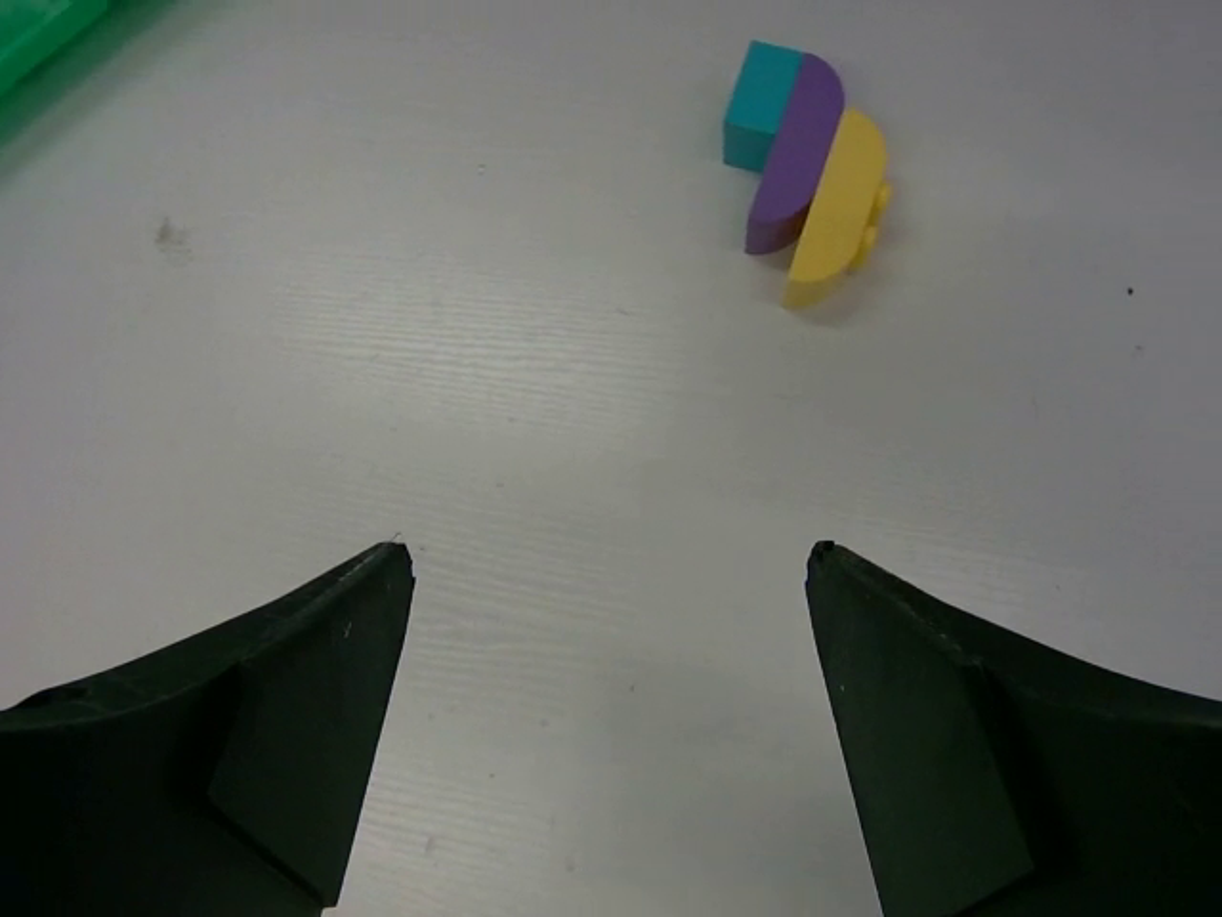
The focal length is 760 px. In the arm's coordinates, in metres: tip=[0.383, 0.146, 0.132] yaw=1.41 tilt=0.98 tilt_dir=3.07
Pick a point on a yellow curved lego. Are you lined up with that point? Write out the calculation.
Yellow curved lego: pixel (850, 201)
Where the gripper would land if lowered vertically: (660, 551)
Error right in the picture ≈ 0.068 m
Error up in the picture ≈ 0.115 m
Picture right, in the arm's axes = (cos(yaw), sin(yaw)) = (cos(1.41), sin(1.41)) = (0.160, 0.987)
Picture up, in the arm's axes = (-sin(yaw), cos(yaw)) = (-0.987, 0.160)
Move = error right × picture right + error up × picture up = 0.068 × (0.160, 0.987) + 0.115 × (-0.987, 0.160) = (-0.103, 0.086) m
Target = tip + move = (0.383, 0.146) + (-0.103, 0.086) = (0.280, 0.232) m
Distance to move = √((-0.103)² + 0.086²) = 0.134 m
Lined up (within 0.02 m)? 0.134 ≥ 0.02, so no
